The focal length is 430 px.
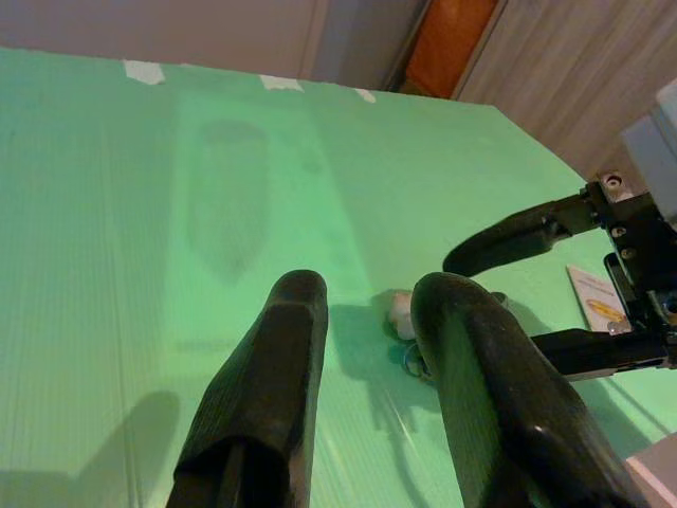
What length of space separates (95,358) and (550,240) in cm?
21.8

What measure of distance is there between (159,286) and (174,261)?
20 mm

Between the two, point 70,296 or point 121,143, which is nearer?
point 70,296

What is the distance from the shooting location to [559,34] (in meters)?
0.81

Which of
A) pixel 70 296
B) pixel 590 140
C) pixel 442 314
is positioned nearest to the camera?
pixel 442 314

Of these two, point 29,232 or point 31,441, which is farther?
point 29,232

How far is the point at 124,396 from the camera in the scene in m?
0.19

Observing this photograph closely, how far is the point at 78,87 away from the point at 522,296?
38.9 cm

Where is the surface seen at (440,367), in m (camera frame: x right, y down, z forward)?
(0.019, 0.022, 0.085)

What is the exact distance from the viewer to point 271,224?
301 mm

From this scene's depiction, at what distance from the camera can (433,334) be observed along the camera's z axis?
0.295ft

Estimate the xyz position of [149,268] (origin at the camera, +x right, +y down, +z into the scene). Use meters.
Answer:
(-0.109, 0.008, 0.243)

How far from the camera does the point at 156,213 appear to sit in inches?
10.85

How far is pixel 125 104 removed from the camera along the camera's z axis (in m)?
0.35

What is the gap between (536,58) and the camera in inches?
33.15

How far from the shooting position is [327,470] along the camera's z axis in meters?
0.20

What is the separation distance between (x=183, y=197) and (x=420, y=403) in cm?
20.1

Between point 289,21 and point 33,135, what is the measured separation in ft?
2.39

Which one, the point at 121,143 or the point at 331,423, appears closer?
the point at 331,423

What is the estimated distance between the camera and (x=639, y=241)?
17.9 cm

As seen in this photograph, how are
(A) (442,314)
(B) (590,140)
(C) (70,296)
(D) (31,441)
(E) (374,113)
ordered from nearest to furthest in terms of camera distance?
(A) (442,314) → (D) (31,441) → (C) (70,296) → (E) (374,113) → (B) (590,140)

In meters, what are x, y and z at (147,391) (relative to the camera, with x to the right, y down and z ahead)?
(-0.088, 0.061, 0.195)

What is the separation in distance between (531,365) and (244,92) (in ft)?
1.40
